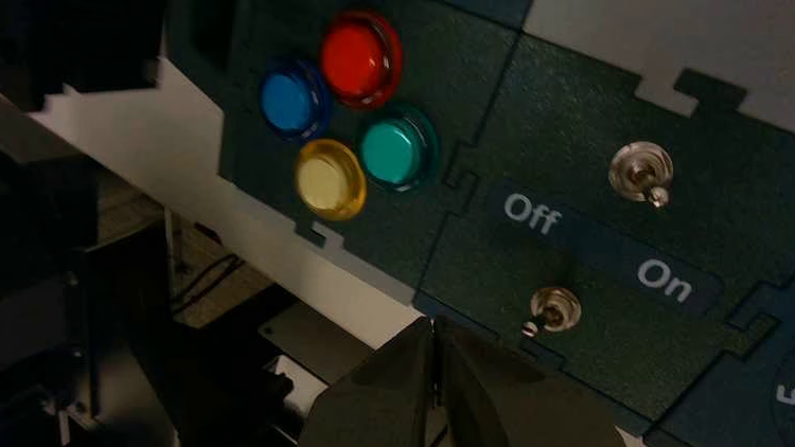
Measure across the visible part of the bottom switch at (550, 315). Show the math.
Physical size ≈ 1.6 cm
Opposite edges: (545, 288), (554, 331)
Apparent size = √((554 − 545)² + (331 − 288)²) = 44 px
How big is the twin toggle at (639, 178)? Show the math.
Physical size ≈ 1.8 cm
Opposite edges: (635, 202), (646, 141)
Apparent size = √((646 − 635)² + (202 − 141)²) = 62 px
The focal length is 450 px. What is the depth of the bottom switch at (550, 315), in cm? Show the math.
Depth = focal length × physical size ÷ apparent size = 450 × 1.6 ÷ 44 = 16.4 cm
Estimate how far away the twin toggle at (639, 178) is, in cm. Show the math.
Depth = focal length × physical size ÷ apparent size = 450 × 1.8 ÷ 62 = 13.1 cm
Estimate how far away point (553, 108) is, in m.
0.138
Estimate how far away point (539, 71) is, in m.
0.137
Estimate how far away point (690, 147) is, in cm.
12.6
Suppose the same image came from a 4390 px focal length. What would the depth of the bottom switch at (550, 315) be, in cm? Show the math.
Depth = focal length × physical size ÷ apparent size = 4390 × 1.6 ÷ 44 = 159.6 cm
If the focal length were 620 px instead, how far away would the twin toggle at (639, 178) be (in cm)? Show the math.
Depth = focal length × physical size ÷ apparent size = 620 × 1.8 ÷ 62 = 18.0 cm
